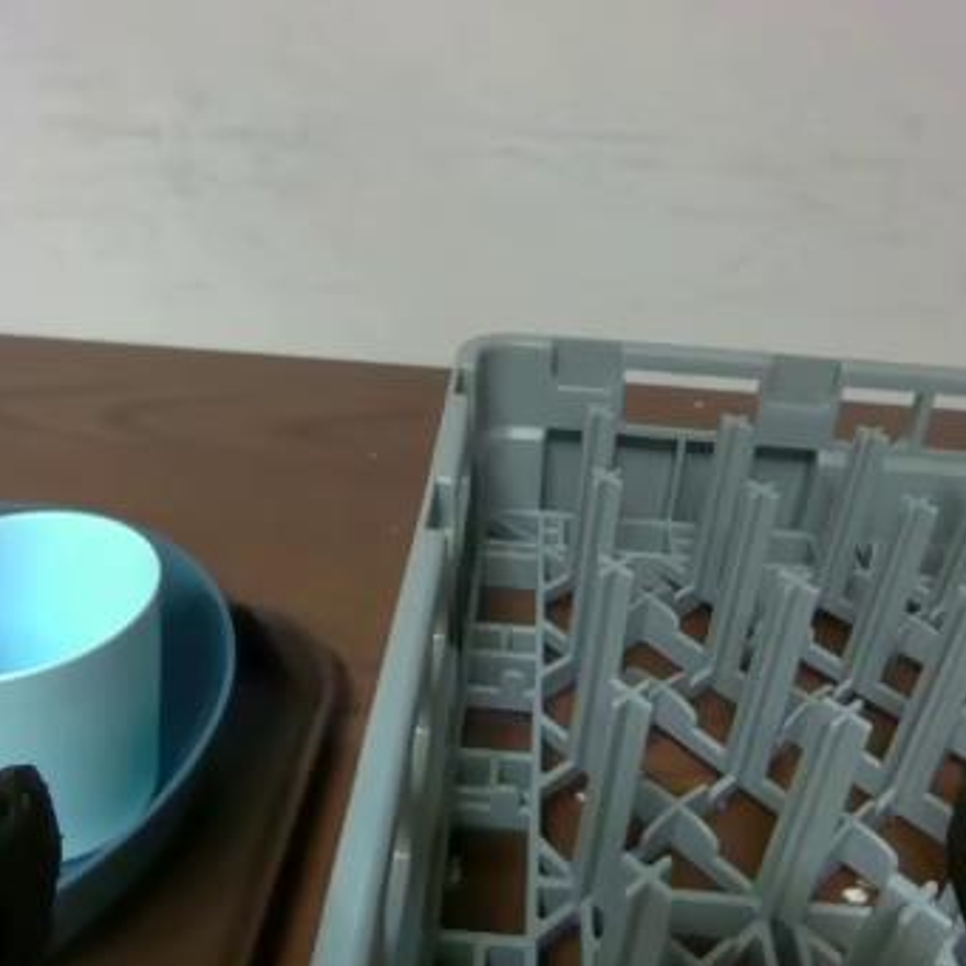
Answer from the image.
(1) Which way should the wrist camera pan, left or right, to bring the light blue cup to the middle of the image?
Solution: Left
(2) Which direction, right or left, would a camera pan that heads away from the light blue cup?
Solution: Right
